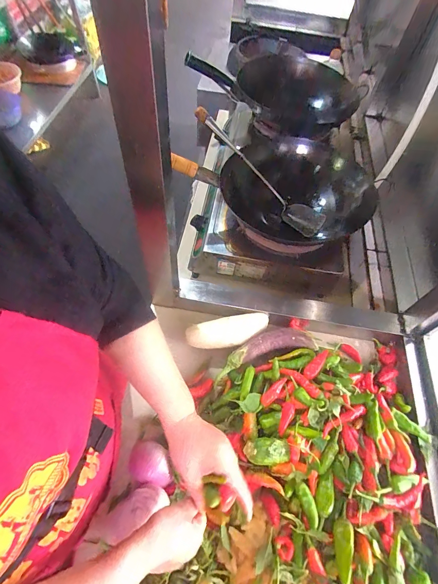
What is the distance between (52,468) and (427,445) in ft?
1.926

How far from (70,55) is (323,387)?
8.863 ft

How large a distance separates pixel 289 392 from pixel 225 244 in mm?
377

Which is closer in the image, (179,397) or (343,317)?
(179,397)

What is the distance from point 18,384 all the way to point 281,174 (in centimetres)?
77.3

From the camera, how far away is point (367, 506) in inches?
19.06

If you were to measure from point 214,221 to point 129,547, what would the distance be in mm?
660

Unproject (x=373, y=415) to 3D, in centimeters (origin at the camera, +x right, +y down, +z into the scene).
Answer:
(26.6, 21.3, 53.6)

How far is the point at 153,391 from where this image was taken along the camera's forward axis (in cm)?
42.0

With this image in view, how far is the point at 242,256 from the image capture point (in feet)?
2.452

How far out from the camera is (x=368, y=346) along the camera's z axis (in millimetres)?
697

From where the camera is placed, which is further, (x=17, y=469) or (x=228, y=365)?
(x=228, y=365)

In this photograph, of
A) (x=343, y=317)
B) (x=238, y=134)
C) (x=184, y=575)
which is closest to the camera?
(x=184, y=575)

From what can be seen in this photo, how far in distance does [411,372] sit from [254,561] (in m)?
0.467

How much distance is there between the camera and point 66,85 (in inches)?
90.26

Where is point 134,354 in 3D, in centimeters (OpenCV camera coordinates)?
(-11.3, 8.2, 41.4)

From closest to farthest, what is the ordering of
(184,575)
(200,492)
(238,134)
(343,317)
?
(200,492)
(184,575)
(343,317)
(238,134)

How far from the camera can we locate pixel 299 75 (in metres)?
1.021

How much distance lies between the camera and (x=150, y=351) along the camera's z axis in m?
0.420

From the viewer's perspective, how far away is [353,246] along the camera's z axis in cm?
87.3

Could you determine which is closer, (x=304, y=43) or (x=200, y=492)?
(x=200, y=492)

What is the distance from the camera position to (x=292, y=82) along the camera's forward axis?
3.296 feet

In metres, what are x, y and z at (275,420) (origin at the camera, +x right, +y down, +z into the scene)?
(0.101, 0.228, 0.552)
